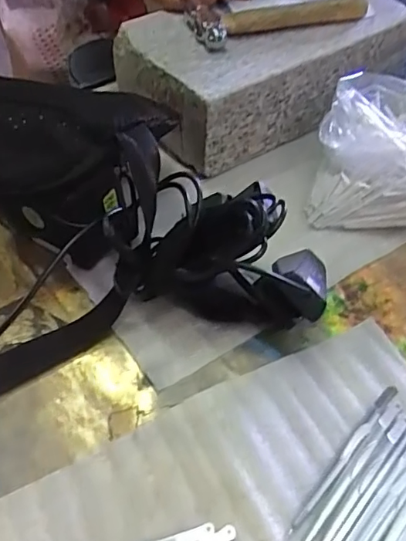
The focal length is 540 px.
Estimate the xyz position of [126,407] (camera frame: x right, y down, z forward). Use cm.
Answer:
(-4.6, 8.2, 32.3)

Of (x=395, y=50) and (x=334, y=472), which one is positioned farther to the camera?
(x=395, y=50)

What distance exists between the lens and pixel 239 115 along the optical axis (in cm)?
42.4

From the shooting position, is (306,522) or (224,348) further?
(224,348)

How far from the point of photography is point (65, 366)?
1.109 ft

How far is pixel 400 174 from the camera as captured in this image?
39.4cm

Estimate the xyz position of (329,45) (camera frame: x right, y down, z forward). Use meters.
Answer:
(0.106, -0.188, 0.450)

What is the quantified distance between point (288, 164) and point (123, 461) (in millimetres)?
290

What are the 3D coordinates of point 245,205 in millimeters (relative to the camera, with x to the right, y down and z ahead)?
(24, -37, 305)

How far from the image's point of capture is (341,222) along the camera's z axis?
1.375ft

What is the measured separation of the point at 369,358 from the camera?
34.8 centimetres

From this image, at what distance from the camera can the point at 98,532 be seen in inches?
10.99

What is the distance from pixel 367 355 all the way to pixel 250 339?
7.5cm

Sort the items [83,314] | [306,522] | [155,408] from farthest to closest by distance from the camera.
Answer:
[83,314] → [155,408] → [306,522]

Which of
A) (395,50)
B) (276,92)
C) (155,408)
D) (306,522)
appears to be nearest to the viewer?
(306,522)

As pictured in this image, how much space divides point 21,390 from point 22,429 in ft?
0.08

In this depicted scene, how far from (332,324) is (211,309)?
0.08 metres

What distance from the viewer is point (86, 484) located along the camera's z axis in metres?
0.29

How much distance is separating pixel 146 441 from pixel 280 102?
0.959 ft

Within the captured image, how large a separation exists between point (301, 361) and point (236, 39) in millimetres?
274

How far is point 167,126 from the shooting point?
37.6 cm

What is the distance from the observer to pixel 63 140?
1.137ft

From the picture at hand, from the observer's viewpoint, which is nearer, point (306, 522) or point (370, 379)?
point (306, 522)
